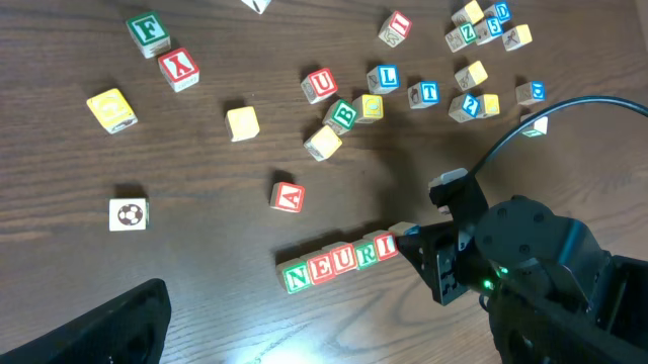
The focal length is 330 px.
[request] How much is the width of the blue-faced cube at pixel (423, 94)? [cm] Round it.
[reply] 4 centimetres
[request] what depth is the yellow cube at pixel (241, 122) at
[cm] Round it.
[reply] 36 centimetres
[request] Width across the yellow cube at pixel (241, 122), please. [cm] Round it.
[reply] 3 centimetres
